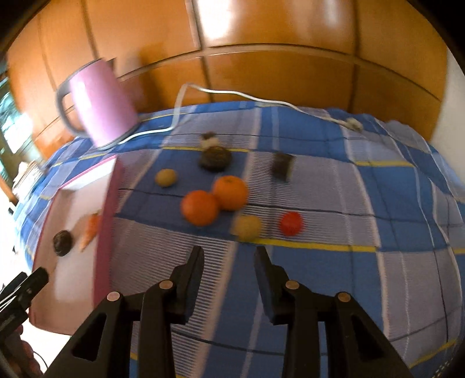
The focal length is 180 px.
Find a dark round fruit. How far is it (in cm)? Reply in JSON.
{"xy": [215, 159], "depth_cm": 24.5}
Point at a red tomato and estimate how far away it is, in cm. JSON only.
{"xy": [291, 225], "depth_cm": 16.7}
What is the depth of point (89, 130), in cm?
33.2
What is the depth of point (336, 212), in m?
0.19
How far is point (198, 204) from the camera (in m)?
0.18
